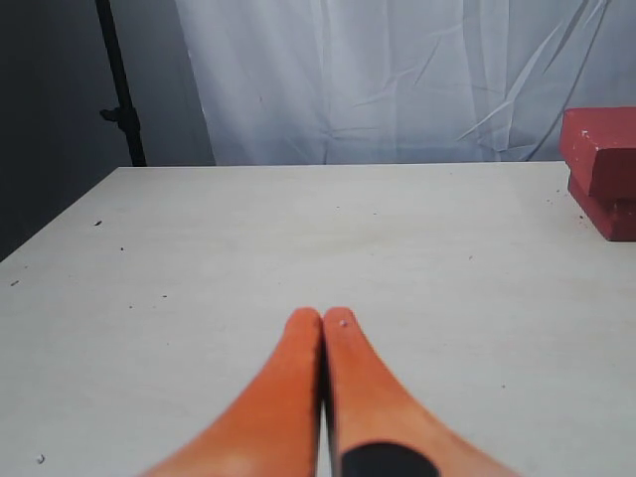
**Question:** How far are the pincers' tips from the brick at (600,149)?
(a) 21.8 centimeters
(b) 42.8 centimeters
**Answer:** b

